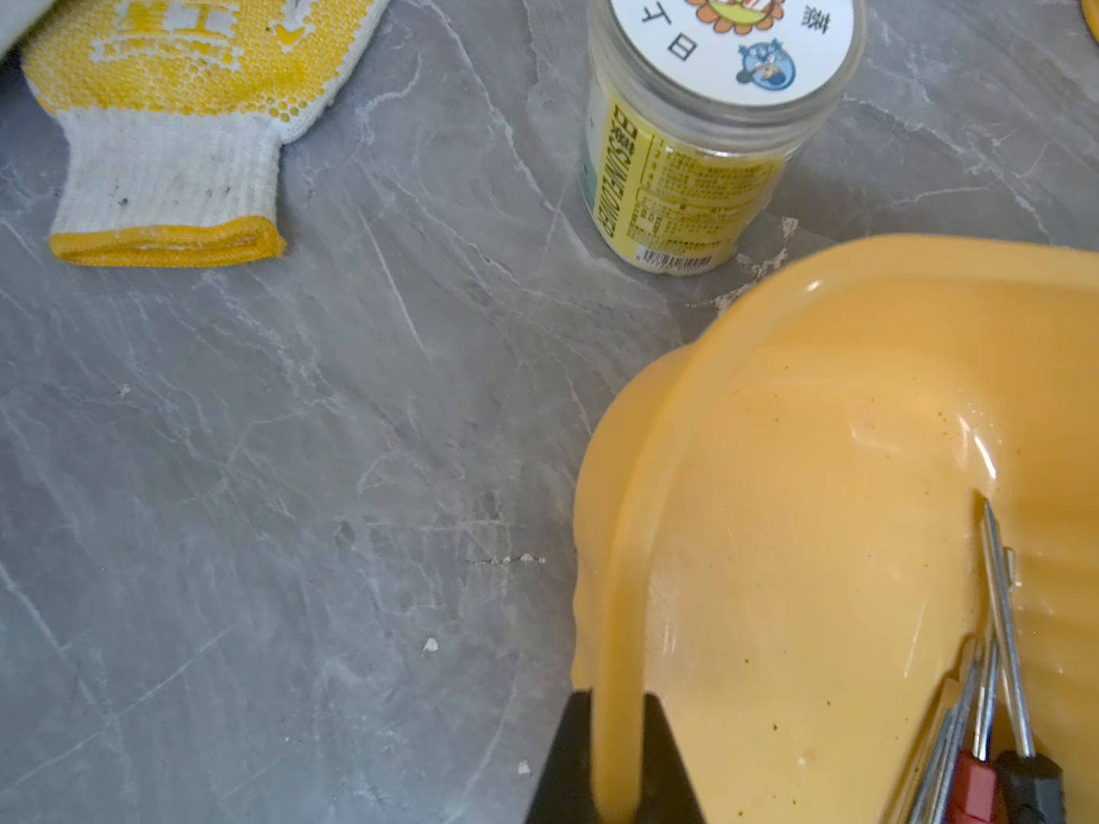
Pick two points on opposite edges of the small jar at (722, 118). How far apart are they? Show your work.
Actual span ≈ 7.2 cm
Endpoints: (587, 112), (821, 124)
Apparent span = √((821 − 587)² + (124 − 112)²) = 234 px
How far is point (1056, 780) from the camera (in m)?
0.156
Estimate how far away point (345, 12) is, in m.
0.218
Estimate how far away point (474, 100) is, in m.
0.226
